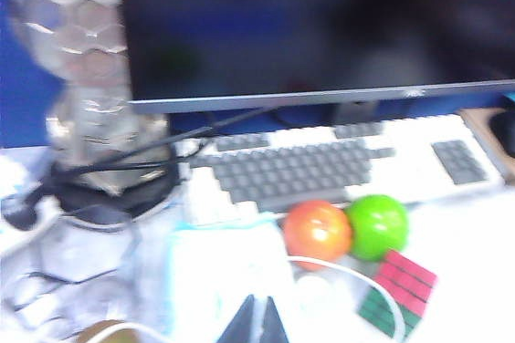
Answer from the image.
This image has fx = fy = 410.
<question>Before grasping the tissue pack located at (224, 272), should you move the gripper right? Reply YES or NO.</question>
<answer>NO.</answer>
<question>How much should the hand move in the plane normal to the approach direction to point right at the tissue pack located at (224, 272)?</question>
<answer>Left: 0.068 meters / down: 0.236 meters.</answer>
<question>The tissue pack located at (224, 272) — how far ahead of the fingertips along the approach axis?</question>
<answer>Roughly 0.227 meters.</answer>
